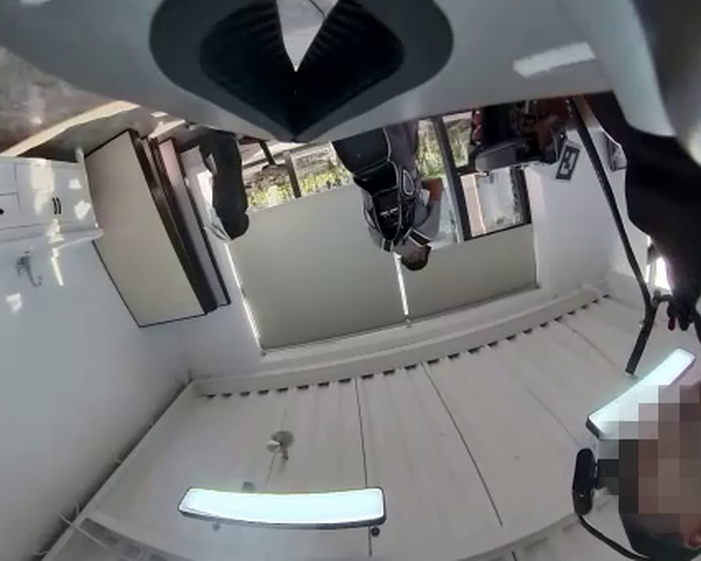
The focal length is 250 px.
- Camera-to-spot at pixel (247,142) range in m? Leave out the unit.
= 1.69
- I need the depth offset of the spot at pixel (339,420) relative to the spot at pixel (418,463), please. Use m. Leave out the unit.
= 0.56
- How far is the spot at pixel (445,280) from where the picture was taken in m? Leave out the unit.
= 2.94
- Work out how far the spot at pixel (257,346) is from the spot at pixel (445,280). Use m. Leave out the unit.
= 2.35
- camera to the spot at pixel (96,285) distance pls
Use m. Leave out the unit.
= 1.63
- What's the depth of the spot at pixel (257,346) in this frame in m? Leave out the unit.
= 2.83
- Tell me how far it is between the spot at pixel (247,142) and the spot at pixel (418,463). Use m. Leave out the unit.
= 2.78
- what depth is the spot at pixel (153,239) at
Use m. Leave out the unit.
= 1.76
